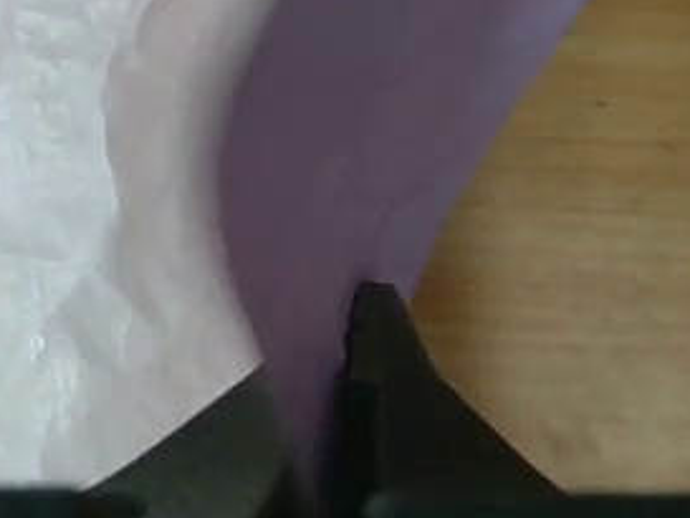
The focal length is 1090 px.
d_depth(pixel [633, 92], pixel [312, 478]) (cm) ... 8.3
farther from camera (pixel [226, 188] vs pixel [337, 445]) ... pixel [226, 188]
distance camera to pixel [185, 112] (cm) ... 17.3
distance from pixel [655, 400] to pixel [633, 92] (cm) ... 4.8
pixel [655, 400] observed depth (cm) ... 16.9
sensor-to-pixel [307, 21] distance (cm) ... 16.1
distance pixel [226, 188] to pixel [337, 445] (cm) ... 8.1
